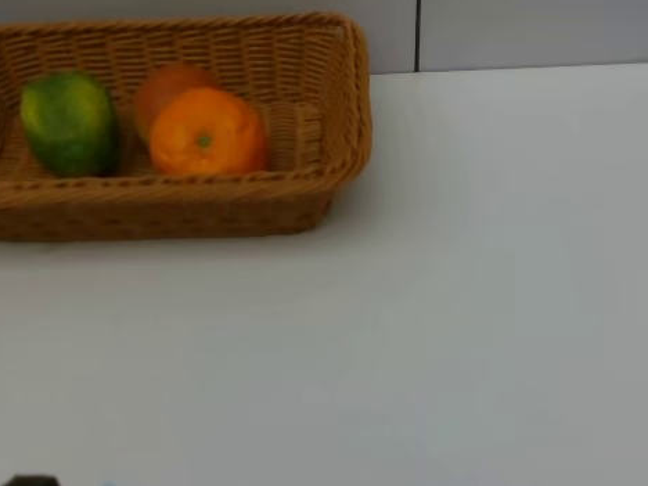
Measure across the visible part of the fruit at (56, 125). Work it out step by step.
True span ≈ 5.9 cm
Edge pixels: (23, 129), (117, 119)
Span in the image = √((117 − 23)² + (129 − 119)²) = 95 px
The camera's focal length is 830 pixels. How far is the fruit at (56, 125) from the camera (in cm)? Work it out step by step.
Distance = focal length × true span / span in the image = 830 × 5.9 / 95 = 51.5 cm
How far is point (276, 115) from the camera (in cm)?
62.8
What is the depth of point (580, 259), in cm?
52.6
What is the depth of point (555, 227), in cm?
54.8
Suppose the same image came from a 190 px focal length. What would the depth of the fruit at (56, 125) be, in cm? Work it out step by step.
Distance = focal length × true span / span in the image = 190 × 5.9 / 95 = 11.8 cm
